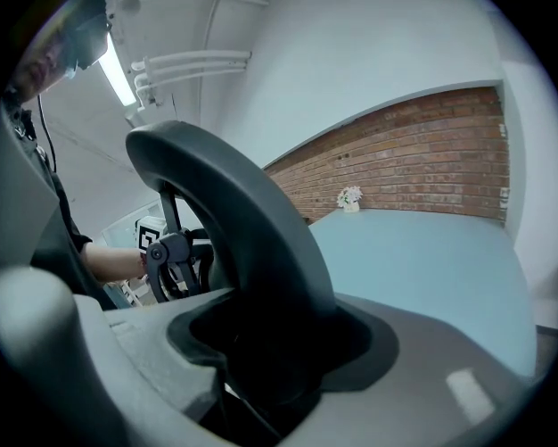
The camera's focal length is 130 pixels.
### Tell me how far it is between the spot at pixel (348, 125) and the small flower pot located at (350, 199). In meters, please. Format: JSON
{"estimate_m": 0.567}

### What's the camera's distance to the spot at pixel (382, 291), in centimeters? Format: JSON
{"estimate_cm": 34.1}

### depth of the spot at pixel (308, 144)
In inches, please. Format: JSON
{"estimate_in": 47.4}

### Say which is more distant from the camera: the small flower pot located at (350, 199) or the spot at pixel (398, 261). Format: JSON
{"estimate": "small flower pot located at (350, 199)"}

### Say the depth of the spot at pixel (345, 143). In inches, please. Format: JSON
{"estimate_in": 35.8}

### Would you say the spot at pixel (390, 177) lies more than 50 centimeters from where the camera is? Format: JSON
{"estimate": true}

